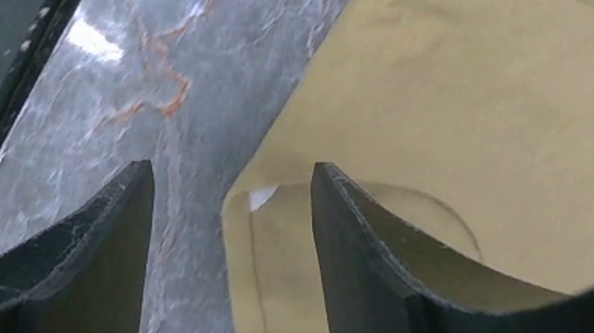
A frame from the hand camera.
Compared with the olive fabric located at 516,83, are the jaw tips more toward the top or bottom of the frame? The jaw tips are closer to the bottom edge than the olive fabric located at 516,83.
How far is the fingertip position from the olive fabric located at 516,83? The fingertips are 0.103 metres from the olive fabric located at 516,83.
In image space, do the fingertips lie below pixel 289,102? Yes.
